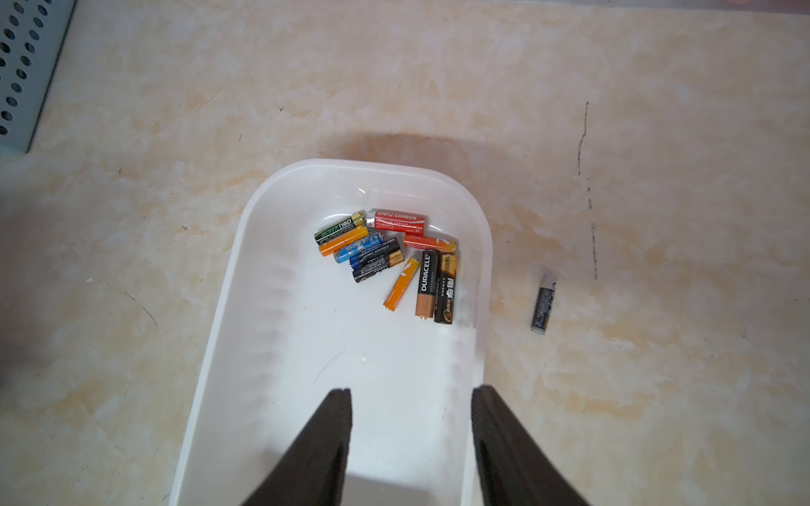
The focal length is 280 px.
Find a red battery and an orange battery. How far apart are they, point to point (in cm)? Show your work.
Red battery: at (381, 218), depth ≈ 23.4 cm
Orange battery: at (411, 266), depth ≈ 23.3 cm
Offset in the image plane ≈ 4.5 cm
Depth offset = 23.4 − 23.3 = 0.1 cm
Straight-line distance = √(offset in the image plane² + depth offset²) = √(4.5² + 0.1²) = 4.5 cm
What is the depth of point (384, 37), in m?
0.290
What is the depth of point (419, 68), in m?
0.279
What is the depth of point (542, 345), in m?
0.217
